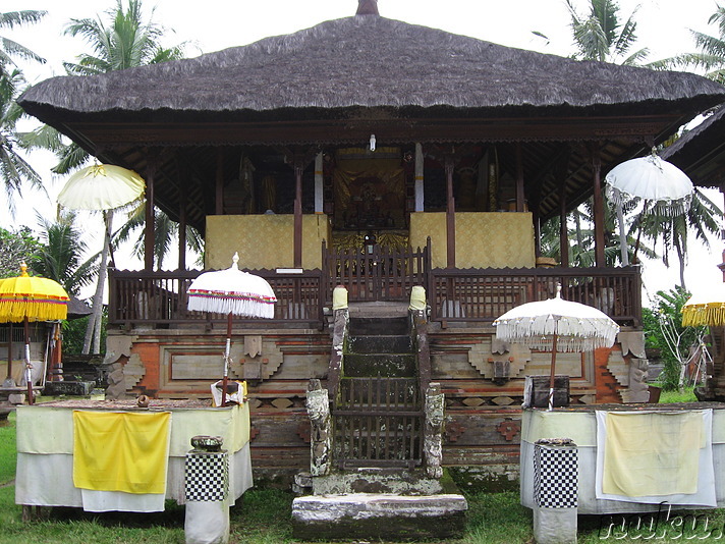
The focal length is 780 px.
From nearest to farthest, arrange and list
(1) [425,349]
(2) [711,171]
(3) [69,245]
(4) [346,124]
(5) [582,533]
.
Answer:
1. (5) [582,533]
2. (1) [425,349]
3. (4) [346,124]
4. (2) [711,171]
5. (3) [69,245]

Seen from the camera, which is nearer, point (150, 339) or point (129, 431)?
point (129, 431)

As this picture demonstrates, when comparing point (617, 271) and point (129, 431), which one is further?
point (617, 271)

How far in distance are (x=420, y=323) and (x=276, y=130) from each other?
154 inches

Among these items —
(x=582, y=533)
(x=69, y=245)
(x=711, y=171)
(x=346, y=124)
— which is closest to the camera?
(x=582, y=533)

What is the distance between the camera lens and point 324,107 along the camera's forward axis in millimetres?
11088

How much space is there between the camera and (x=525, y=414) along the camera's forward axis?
8.12 m

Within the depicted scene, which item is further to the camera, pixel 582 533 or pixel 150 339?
pixel 150 339

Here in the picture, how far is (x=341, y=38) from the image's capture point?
1499 centimetres

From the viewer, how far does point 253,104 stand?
441 inches

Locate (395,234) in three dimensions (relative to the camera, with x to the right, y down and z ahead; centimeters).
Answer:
(68, -77, 1598)

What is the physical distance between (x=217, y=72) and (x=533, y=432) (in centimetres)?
839

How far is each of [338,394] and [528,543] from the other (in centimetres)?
283

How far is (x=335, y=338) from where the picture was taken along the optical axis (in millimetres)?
9889

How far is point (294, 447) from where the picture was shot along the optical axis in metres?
10.5

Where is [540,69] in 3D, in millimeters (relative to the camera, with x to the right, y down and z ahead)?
(2938, -3342, 12791)

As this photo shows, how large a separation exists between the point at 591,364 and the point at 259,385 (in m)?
4.65

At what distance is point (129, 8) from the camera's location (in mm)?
29235

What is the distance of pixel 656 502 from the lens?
768 centimetres

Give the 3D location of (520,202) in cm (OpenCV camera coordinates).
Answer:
(282, -124, 1380)

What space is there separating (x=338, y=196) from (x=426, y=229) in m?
2.90

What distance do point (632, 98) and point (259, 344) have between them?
20.8 feet

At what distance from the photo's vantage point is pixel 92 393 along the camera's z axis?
27073 mm
